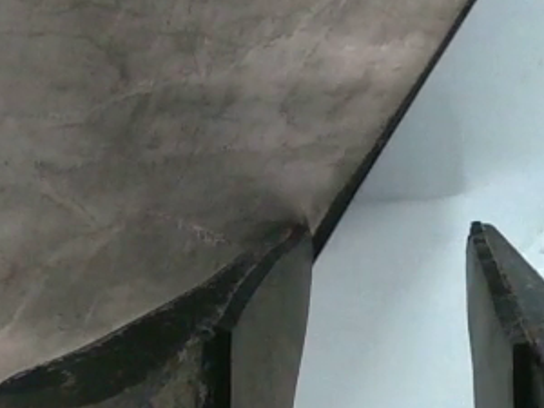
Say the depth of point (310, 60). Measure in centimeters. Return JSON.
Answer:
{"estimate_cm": 12.8}
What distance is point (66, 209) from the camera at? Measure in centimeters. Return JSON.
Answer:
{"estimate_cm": 12.8}
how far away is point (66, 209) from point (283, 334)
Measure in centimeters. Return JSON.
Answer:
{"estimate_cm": 3.9}
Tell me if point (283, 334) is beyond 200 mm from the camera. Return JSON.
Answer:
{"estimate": false}
